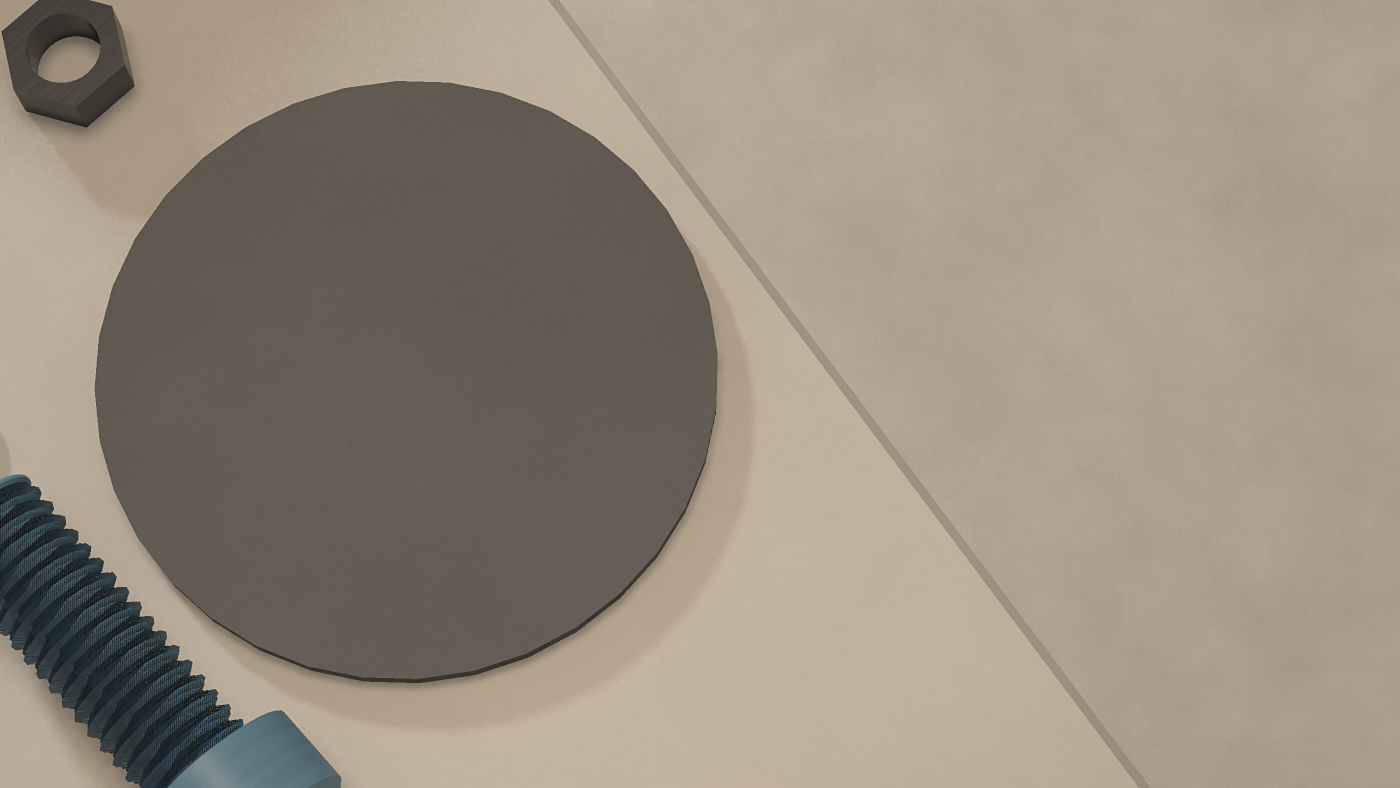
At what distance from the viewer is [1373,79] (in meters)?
1.172

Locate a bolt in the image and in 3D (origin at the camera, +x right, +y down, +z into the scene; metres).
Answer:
(129, 667), at (-0.089, 0.043, 0.452)

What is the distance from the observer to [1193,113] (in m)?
1.167

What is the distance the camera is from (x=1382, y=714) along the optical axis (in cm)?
110.2

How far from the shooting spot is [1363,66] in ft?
3.851

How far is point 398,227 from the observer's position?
49.2 cm

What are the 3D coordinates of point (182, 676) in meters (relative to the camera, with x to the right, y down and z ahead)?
(-0.082, 0.045, 0.456)

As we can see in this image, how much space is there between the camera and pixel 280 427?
482mm

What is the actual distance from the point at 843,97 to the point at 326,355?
702mm

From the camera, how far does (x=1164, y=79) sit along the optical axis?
1171mm

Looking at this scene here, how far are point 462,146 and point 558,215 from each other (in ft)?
0.068

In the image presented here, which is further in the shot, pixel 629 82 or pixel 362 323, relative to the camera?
pixel 629 82

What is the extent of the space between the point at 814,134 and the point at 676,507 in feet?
2.285

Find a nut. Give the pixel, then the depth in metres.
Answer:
(82, 91), 0.491 metres

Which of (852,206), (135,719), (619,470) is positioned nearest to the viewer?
(135,719)

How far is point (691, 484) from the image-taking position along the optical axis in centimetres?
48.0

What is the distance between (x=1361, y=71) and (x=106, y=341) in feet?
2.591

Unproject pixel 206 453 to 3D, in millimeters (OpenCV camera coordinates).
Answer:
(-82, 10, 481)

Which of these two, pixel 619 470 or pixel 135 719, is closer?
pixel 135 719
